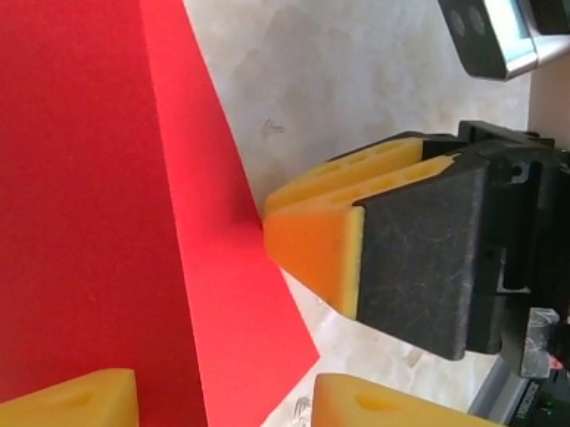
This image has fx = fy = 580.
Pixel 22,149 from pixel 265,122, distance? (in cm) about 14.6 cm
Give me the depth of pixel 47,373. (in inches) about 3.8 in
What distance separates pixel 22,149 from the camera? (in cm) about 8.2 cm
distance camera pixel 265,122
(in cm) about 22.3 cm
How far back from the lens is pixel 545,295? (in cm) about 16.2 cm
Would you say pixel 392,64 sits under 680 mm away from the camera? yes
